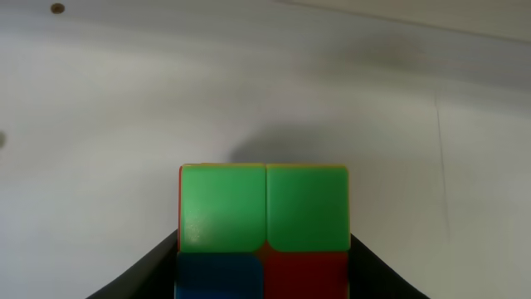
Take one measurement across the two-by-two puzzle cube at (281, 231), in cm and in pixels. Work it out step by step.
Real span ≈ 5.3 cm
Edges: (179, 231), (348, 231)
Span in pixels = 348 − 179 = 169 px
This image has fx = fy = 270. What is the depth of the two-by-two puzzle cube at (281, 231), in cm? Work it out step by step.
Distance = focal length × real span ÷ span in pixels = 270 × 5.3 ÷ 169 = 8.5 cm
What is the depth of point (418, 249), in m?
0.16
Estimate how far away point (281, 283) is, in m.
0.08
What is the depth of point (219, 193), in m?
0.09
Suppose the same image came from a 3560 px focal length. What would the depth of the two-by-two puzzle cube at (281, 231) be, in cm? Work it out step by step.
Distance = focal length × real span ÷ span in pixels = 3560 × 5.3 ÷ 169 = 111.6 cm
